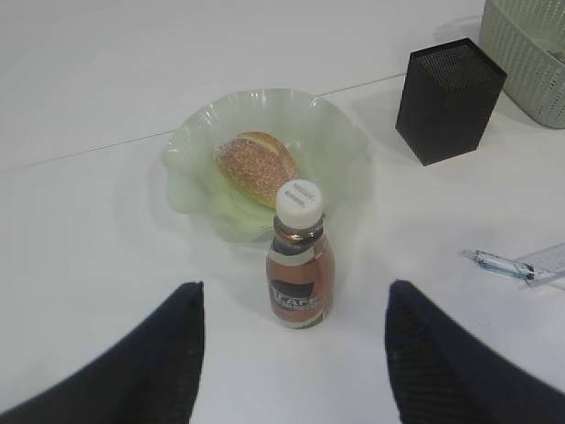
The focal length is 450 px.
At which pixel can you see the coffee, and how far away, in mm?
[300,265], 331 mm

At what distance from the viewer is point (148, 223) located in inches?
19.38

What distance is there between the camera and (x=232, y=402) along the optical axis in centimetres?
38.1

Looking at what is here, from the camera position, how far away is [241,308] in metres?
0.429

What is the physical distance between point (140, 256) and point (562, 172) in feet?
1.545

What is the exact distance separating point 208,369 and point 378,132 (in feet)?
1.112

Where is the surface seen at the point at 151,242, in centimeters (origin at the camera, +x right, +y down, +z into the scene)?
(-13.8, 3.2, 47.7)

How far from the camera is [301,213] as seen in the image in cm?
29.2

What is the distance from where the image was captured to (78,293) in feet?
1.466

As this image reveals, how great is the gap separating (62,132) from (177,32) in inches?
9.75

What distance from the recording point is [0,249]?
483mm

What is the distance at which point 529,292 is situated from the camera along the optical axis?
42.3cm

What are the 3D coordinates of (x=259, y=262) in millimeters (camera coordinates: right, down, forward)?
(-24, 51, 456)

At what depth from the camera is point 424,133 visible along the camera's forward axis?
49.7cm

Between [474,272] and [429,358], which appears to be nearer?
[429,358]

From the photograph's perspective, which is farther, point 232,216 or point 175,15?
point 175,15

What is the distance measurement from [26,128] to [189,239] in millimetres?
296

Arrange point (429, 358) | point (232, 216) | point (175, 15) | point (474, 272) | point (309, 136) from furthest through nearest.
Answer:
point (175, 15) > point (309, 136) > point (232, 216) > point (474, 272) > point (429, 358)
